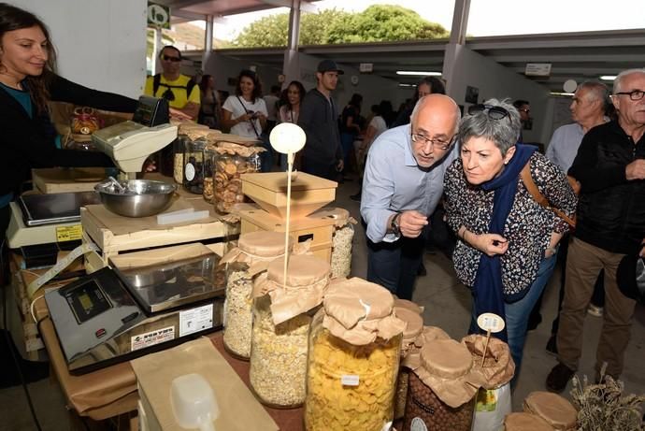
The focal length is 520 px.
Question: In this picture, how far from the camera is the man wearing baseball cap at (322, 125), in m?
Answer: approximately 3.55 metres

